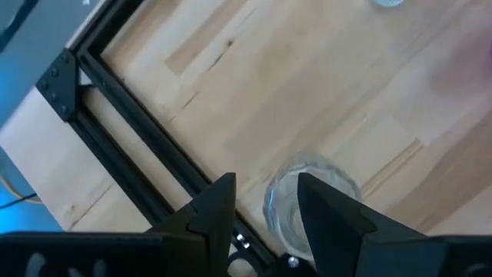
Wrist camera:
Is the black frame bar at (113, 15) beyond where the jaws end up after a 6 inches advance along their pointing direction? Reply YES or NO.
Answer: YES
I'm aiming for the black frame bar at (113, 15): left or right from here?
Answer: For the black frame bar at (113, 15), it's left.
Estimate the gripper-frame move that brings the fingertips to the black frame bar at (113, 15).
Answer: Move the gripper 6.5 inches left, 3.7 inches up and 8.6 inches forward.
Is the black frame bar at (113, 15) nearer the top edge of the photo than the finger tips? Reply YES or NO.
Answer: YES.
